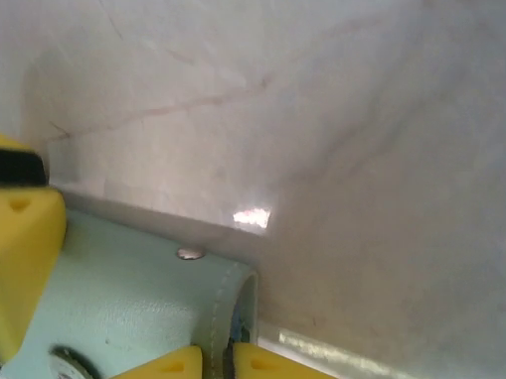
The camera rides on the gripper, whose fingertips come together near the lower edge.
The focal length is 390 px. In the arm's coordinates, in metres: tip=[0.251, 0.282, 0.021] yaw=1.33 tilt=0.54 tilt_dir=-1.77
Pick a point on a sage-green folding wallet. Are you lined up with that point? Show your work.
Sage-green folding wallet: pixel (137, 286)
Where the gripper would land: (218, 364)
Error right in the picture ≈ -0.021 m
Error up in the picture ≈ 0.015 m
Picture right, in the arm's axes = (cos(yaw), sin(yaw)) = (cos(1.33), sin(1.33)) = (0.238, 0.971)
Picture up, in the arm's axes = (-sin(yaw), cos(yaw)) = (-0.971, 0.238)
Move = error right × picture right + error up × picture up = -0.021 × (0.238, 0.971) + 0.015 × (-0.971, 0.238) = (-0.020, -0.017) m
Target = tip + move = (0.251, 0.282) + (-0.020, -0.017) = (0.231, 0.265) m
Length of the move = √((-0.020)² + (-0.017)²) = 0.026 m
Lined up (within 0.02 m)? 0.026 ≥ 0.02, so no
